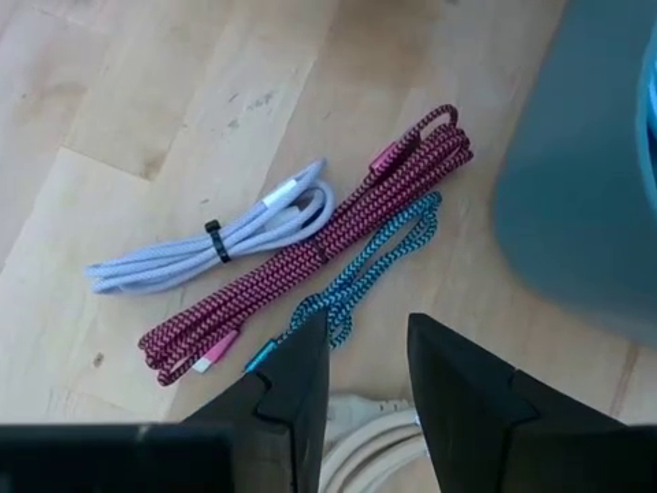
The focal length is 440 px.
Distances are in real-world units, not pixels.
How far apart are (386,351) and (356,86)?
0.127 m

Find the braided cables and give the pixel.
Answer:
(301,260)

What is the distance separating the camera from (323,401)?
0.086m

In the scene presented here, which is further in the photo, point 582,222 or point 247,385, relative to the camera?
point 582,222

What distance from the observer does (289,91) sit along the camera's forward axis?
8.41 inches

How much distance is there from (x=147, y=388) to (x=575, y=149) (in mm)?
191

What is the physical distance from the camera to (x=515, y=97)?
219 millimetres

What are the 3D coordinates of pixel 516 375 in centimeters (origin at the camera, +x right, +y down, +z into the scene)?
(3.1, 2.1, 7.3)

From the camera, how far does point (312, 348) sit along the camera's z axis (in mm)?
84

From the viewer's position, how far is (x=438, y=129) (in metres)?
0.199

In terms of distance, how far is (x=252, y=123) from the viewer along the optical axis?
0.694 ft

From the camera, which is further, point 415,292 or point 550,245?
point 415,292

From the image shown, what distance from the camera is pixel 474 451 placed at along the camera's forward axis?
0.226 ft

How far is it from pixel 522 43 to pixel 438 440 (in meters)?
0.209

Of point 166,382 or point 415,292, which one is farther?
point 415,292

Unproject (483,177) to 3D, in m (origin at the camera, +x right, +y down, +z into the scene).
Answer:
(0.075, -0.033, 0.214)

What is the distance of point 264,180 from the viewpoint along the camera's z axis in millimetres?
209

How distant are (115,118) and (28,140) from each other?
0.138 ft
